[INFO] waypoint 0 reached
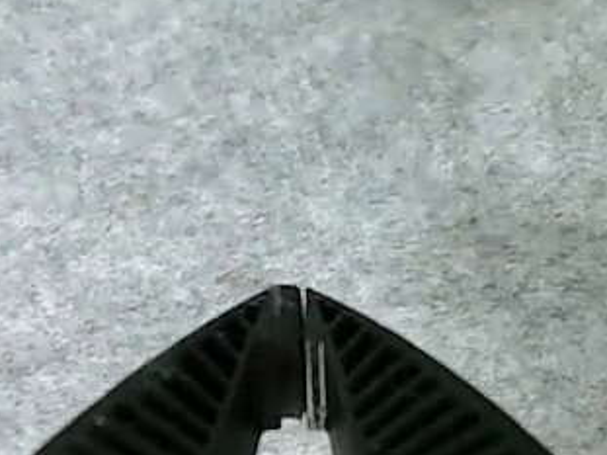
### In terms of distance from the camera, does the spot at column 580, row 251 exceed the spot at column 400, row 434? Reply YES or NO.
YES

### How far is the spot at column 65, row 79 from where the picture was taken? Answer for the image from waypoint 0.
16.9 cm

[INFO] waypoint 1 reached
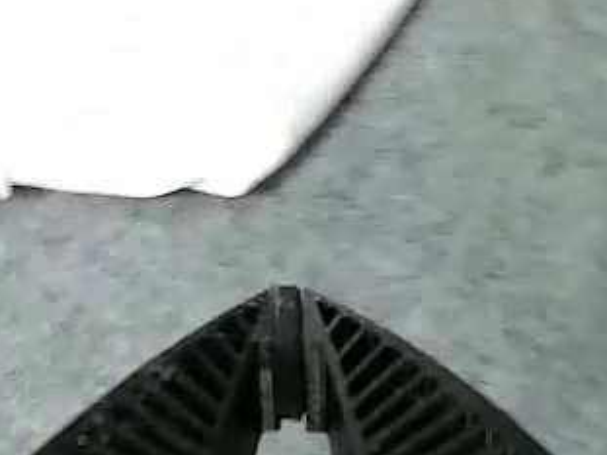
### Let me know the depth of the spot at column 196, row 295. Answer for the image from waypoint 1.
24.2 cm

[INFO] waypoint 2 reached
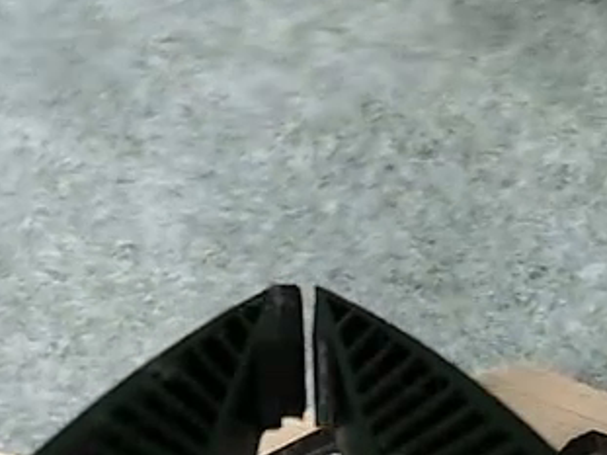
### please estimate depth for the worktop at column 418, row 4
17.2 cm

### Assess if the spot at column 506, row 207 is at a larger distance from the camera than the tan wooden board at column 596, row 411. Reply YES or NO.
NO

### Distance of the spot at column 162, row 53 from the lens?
17.8 cm

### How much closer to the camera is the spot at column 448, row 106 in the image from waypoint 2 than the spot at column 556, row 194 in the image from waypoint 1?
3.7 cm

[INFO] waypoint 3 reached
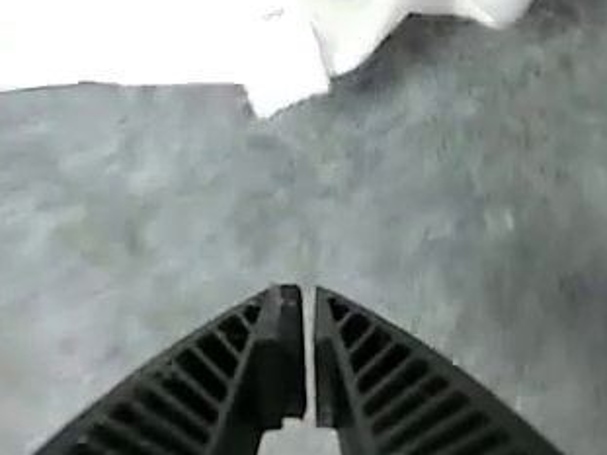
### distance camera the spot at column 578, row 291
18.0 cm

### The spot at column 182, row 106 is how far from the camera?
17.7 cm

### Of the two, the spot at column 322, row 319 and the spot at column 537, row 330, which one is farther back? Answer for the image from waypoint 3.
the spot at column 537, row 330

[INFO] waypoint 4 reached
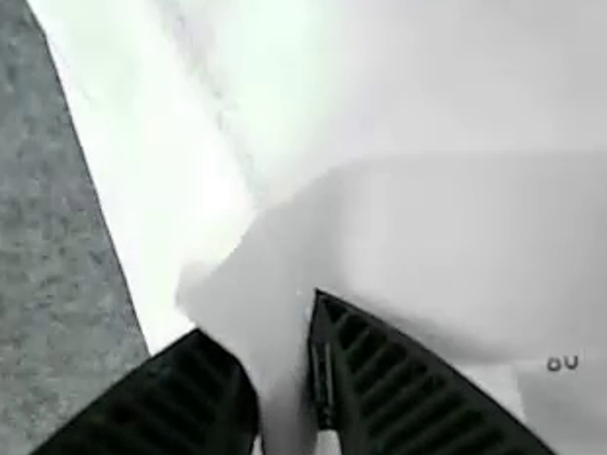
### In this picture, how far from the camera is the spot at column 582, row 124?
14.2 cm

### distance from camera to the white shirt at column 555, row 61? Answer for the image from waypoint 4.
14.0 cm

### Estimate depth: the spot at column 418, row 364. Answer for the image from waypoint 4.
11.3 cm

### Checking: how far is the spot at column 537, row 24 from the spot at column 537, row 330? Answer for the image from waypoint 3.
6.2 cm

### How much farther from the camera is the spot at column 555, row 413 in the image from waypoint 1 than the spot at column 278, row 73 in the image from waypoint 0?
5.8 cm

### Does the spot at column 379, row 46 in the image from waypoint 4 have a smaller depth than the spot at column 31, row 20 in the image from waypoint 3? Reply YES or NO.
YES

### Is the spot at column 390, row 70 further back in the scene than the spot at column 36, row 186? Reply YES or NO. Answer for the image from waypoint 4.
NO

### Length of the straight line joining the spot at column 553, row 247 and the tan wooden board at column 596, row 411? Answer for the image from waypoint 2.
6.0 cm

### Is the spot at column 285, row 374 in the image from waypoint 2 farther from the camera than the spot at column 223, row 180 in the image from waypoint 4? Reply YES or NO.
NO

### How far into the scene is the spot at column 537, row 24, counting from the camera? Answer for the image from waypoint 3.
16.8 cm

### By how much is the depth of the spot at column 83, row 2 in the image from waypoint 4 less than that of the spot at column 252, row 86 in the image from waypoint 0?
2.7 cm

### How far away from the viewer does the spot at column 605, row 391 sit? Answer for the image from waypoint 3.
18.4 cm

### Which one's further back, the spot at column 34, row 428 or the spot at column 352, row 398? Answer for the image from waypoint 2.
the spot at column 34, row 428

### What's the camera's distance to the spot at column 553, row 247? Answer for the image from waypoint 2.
20.8 cm

